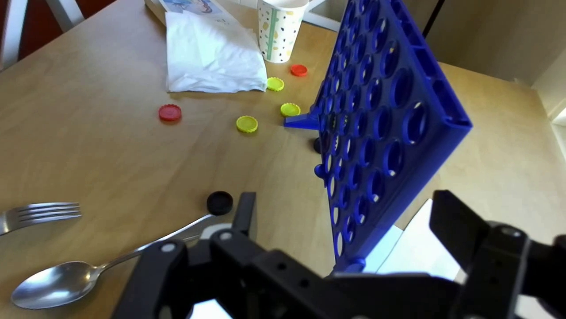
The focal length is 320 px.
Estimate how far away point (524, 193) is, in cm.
49.7
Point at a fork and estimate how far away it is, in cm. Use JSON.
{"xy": [34, 214], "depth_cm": 33.4}
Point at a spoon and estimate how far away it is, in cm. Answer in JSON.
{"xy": [59, 285], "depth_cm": 29.2}
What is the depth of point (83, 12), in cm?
68.3
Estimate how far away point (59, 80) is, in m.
0.492
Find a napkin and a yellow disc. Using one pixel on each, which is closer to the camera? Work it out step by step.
Napkin: at (215, 60), depth ≈ 57.5 cm
Yellow disc: at (246, 123), depth ≈ 49.2 cm
Comparison: 49.2 < 57.5
Closer to the camera: yellow disc
